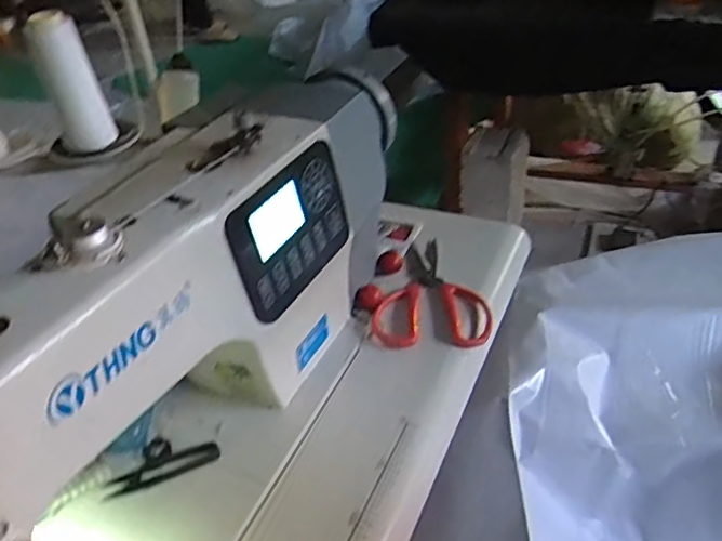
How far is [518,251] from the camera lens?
2.622 feet

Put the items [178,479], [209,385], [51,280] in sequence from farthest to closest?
[209,385]
[178,479]
[51,280]

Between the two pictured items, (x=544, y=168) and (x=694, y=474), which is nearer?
(x=694, y=474)

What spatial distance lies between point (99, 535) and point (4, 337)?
0.774 ft

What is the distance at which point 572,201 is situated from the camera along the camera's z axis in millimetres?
2130

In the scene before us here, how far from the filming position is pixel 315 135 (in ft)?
1.803

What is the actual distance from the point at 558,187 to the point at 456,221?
140.6 centimetres

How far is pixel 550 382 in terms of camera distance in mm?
824

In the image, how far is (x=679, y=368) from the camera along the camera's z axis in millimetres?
859

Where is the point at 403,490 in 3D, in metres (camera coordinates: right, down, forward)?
(0.035, 0.181, 0.520)

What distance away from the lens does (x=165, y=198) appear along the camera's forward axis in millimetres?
461

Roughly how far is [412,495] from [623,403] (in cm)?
44.6

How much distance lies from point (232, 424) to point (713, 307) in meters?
0.709

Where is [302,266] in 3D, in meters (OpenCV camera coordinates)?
(-0.051, -0.003, 0.546)

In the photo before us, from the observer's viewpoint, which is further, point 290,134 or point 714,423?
point 714,423

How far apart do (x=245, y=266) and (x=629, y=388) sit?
1.985 feet

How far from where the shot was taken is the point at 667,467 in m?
0.796

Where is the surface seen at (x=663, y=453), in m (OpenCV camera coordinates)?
(0.377, 0.229, 0.792)

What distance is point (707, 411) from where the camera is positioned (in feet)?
2.606

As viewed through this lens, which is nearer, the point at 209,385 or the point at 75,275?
the point at 75,275

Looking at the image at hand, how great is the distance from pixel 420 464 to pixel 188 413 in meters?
0.224

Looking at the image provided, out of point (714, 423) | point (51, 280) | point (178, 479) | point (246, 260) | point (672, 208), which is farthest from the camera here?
point (672, 208)

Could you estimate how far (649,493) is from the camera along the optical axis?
828mm
